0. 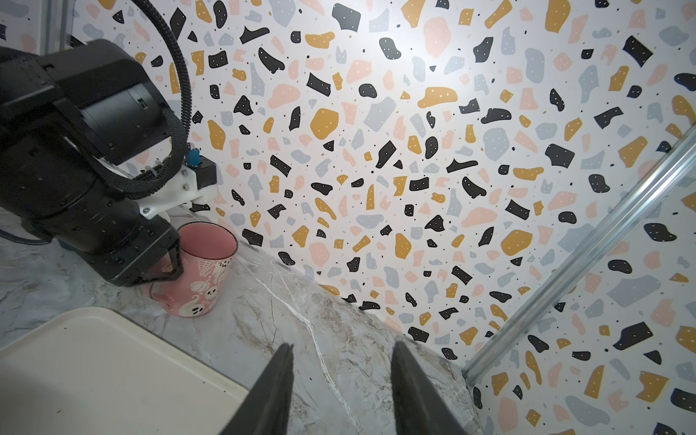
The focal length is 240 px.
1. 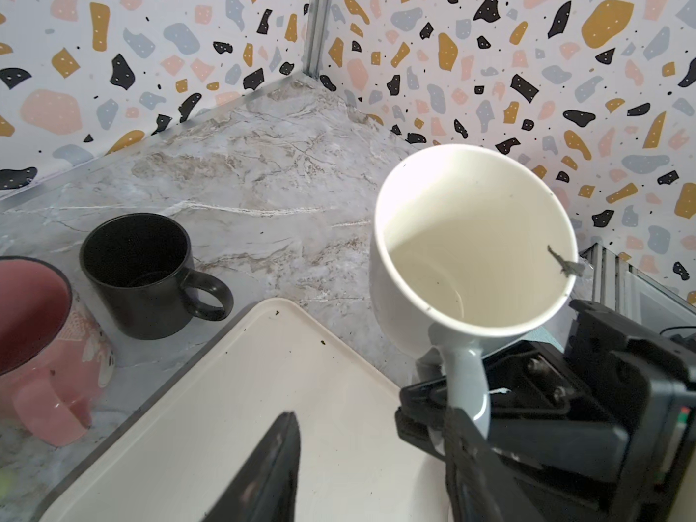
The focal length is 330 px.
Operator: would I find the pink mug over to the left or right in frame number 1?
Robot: Left.
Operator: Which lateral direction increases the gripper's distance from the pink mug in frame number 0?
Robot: Right.
